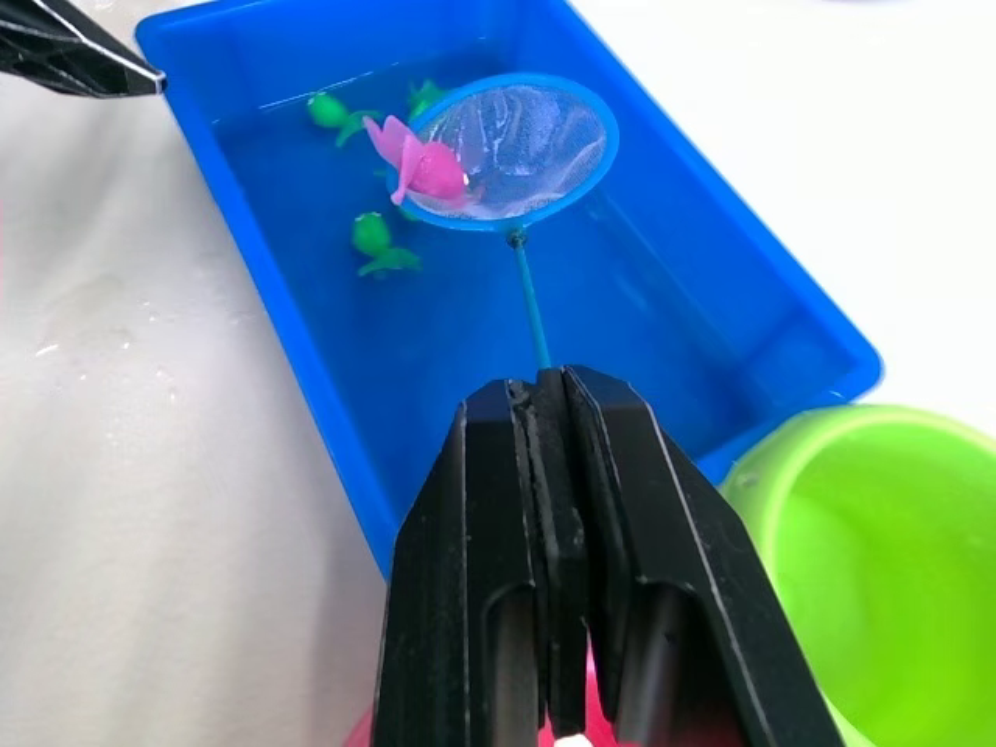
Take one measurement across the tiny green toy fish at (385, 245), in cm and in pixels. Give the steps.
Actual span: about 2.4 cm
Edge pixels: (383, 218), (388, 269)
Apparent span = sqrt((388 - 383)^2 + (269 - 218)^2) = 51 px
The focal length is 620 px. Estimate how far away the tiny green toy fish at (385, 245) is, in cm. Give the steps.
Depth = focal length * actual span / apparent span = 620 * 2.4 / 51 = 29.2 cm
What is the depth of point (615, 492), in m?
0.06
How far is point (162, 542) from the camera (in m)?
0.25
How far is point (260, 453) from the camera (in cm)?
26.6
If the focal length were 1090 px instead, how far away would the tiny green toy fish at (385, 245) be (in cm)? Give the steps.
Depth = focal length * actual span / apparent span = 1090 * 2.4 / 51 = 51.3 cm
